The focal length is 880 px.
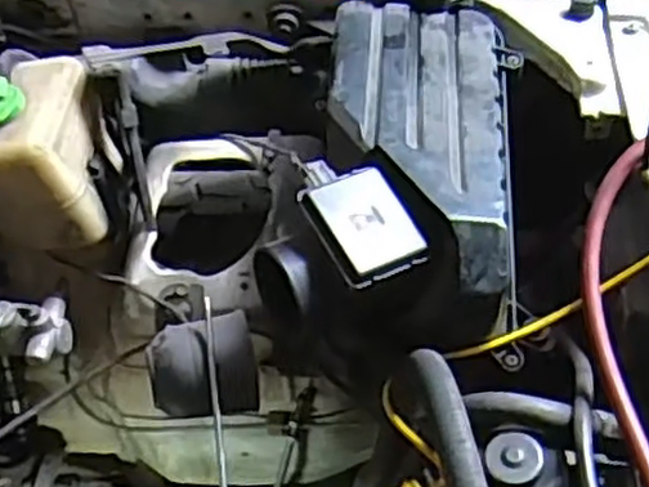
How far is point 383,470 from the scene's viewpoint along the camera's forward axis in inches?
26.93

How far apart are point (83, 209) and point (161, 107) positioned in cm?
16.0

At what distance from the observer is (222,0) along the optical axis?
33.07 inches

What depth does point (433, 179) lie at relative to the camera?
59.0 centimetres

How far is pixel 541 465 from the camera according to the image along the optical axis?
1.952 feet

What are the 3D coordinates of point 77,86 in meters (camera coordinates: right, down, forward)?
(-0.198, -0.126, 0.724)

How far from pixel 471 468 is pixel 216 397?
228mm

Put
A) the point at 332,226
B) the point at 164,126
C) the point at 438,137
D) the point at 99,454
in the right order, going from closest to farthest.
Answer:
1. the point at 332,226
2. the point at 438,137
3. the point at 164,126
4. the point at 99,454

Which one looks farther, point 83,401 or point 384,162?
point 83,401

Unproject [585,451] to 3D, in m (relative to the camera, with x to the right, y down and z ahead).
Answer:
(0.173, 0.138, 0.573)

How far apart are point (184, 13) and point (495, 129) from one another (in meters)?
0.36

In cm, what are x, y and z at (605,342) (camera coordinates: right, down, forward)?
(19.8, 6.9, 60.8)

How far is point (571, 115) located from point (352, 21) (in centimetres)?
20.3

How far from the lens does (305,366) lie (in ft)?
2.36

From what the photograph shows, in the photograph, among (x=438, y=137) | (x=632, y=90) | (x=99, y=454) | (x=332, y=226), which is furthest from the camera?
(x=99, y=454)

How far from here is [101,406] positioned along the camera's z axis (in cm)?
87.6

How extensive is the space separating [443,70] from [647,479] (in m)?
0.34

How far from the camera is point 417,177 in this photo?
594mm

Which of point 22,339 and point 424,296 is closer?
point 424,296

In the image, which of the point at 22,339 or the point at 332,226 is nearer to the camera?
the point at 332,226

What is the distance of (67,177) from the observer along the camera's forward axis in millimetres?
698

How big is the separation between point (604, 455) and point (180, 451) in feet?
1.45

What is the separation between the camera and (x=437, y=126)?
0.64m
